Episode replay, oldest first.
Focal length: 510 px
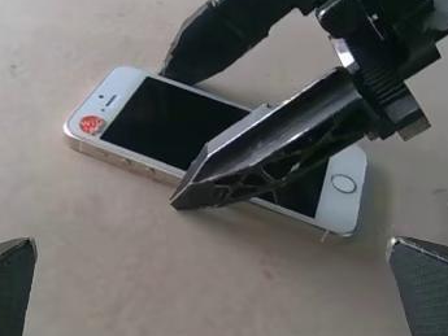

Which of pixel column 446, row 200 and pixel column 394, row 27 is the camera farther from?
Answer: pixel column 446, row 200
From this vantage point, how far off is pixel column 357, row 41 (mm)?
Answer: 161
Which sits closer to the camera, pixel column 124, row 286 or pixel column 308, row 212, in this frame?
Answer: pixel column 124, row 286
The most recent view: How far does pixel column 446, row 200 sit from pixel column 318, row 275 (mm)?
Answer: 78
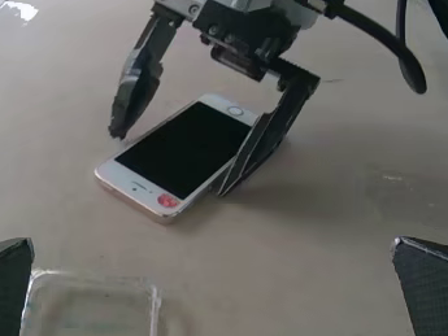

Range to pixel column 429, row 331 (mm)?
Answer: 90
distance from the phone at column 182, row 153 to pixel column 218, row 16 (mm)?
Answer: 80
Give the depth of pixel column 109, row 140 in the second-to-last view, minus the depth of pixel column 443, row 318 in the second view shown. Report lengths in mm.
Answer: 110
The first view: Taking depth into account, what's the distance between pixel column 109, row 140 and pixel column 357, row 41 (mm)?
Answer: 94
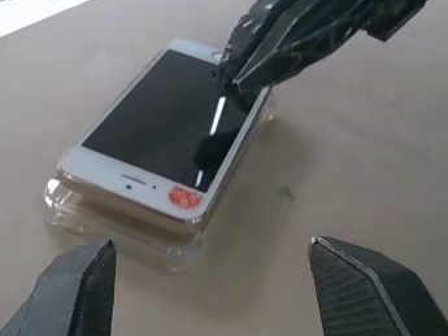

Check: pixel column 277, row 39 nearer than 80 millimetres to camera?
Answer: no
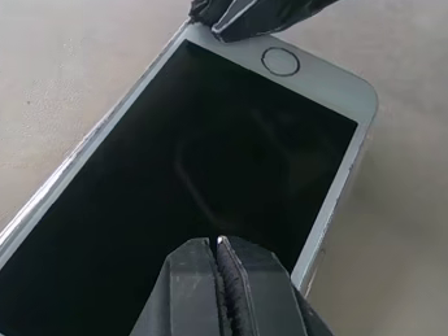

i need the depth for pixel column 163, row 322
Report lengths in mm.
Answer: 67
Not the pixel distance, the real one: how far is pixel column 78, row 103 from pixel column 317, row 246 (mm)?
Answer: 68
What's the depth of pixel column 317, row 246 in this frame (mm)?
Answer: 120
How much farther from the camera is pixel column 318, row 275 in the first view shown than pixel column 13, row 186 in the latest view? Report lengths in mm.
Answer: 68
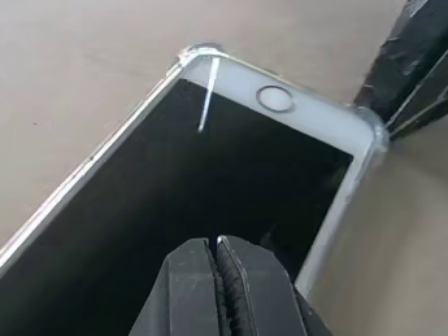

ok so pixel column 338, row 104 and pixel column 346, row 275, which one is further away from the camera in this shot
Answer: pixel column 338, row 104
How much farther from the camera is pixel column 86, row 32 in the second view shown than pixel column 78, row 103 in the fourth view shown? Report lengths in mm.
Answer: 264
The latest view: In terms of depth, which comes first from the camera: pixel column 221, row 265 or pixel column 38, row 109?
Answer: pixel column 221, row 265
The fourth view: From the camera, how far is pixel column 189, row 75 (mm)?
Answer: 141
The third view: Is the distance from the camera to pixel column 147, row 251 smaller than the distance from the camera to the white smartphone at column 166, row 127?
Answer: yes
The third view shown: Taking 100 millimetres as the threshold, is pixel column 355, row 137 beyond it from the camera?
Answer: yes
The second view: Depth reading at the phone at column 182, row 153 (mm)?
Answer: 300
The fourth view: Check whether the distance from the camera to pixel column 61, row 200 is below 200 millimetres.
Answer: yes
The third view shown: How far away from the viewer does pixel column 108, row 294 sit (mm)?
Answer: 87
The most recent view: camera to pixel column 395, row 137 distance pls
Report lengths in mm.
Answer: 141
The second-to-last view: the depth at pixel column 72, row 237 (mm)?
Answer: 105
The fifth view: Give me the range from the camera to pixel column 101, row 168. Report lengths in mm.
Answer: 126
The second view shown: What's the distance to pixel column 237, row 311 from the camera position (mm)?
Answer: 227
